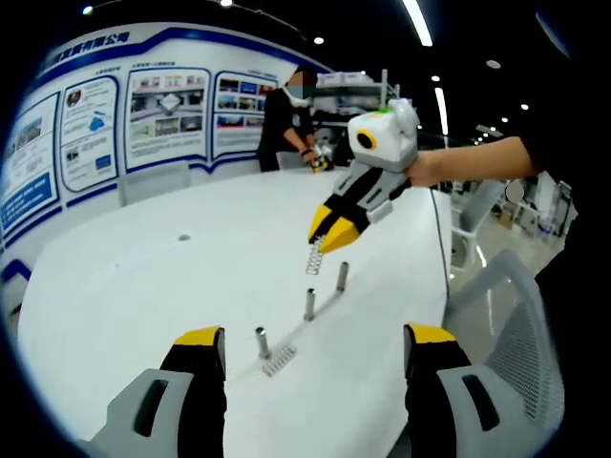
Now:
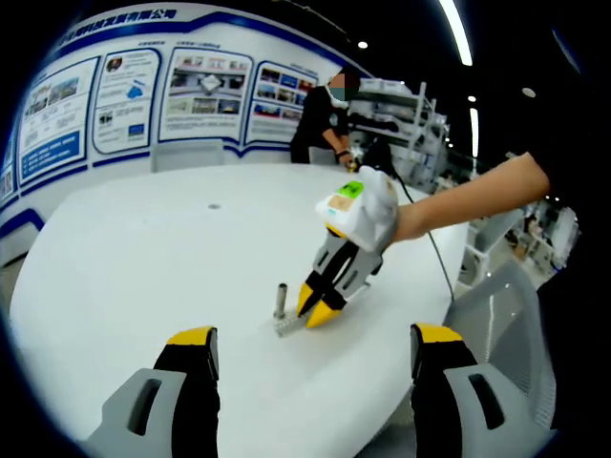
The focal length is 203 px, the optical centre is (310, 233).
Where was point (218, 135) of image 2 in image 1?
[184, 155]
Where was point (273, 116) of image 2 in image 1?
[237, 126]
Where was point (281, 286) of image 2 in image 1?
[258, 331]
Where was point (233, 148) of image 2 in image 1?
[201, 165]
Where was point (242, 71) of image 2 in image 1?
[199, 85]
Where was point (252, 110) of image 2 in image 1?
[215, 123]
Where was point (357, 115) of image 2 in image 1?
[321, 112]
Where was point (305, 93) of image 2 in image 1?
[264, 98]
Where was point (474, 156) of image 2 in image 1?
[445, 134]
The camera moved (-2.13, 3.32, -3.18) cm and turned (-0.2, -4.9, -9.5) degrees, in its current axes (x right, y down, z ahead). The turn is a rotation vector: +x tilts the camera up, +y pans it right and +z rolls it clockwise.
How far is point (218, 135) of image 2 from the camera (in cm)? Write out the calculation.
In image 1: (184, 155)
Lens distortion: too large to triangulate
Depth ≈ 185.6 cm
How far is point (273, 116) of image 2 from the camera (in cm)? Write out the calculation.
In image 1: (237, 126)
Lens distortion: too large to triangulate
Depth ≈ 217.9 cm
